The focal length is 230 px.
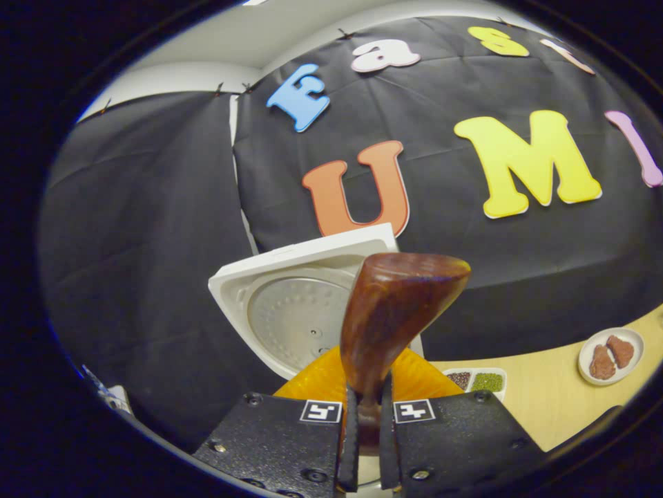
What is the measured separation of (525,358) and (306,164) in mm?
822

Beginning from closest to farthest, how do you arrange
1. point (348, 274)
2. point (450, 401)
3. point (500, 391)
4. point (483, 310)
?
point (450, 401), point (348, 274), point (500, 391), point (483, 310)

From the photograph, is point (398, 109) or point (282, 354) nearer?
point (282, 354)

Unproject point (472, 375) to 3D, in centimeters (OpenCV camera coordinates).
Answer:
(29.7, 31.9, 33.3)

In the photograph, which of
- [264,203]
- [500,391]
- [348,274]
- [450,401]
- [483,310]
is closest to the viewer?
[450,401]

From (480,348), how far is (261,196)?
2.728 ft

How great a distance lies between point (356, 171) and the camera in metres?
0.536

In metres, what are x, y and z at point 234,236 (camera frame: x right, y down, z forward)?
(-0.311, -0.044, 0.657)

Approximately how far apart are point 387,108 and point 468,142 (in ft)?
0.770

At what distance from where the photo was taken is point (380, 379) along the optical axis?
80 mm

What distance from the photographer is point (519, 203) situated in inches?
13.94

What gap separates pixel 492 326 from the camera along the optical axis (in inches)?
16.31

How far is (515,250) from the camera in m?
0.372

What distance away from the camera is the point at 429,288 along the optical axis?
61mm

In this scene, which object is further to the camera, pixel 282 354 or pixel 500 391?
pixel 500 391

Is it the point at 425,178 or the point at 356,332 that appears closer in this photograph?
the point at 356,332

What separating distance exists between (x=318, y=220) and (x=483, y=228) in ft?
1.377

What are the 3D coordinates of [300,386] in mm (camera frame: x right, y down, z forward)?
(-18, 74, 87)

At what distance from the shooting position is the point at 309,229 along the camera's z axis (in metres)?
0.618

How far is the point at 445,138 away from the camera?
417 mm

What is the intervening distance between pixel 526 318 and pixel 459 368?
0.736 ft

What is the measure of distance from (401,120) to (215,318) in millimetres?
798

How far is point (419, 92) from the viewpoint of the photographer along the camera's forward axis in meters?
0.411
